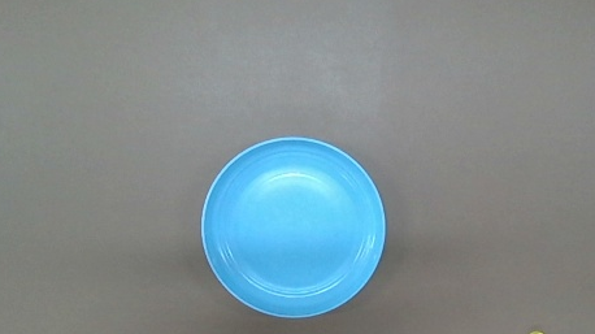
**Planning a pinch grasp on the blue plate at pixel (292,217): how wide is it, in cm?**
approx. 19.8 cm

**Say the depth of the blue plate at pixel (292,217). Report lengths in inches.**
approx. 22.2 in

